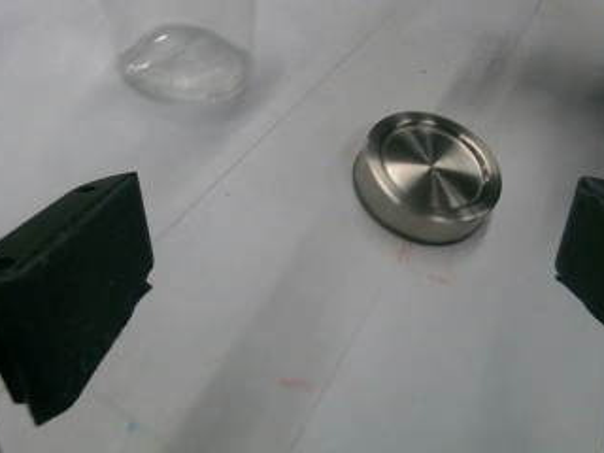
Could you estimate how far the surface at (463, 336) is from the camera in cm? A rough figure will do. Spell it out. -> seventeen centimetres
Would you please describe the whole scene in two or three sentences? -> A shiny, round metal object that looks like a lid rests on a pale surface marked with thin lines and a few faint red marks. Near the top left is a clear, transparent object, partly out of view. Two dark gripper fingers reach in from the left and right edges.
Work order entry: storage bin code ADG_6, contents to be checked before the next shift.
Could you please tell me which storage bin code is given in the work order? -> ADG_6
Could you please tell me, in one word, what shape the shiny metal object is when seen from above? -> Round
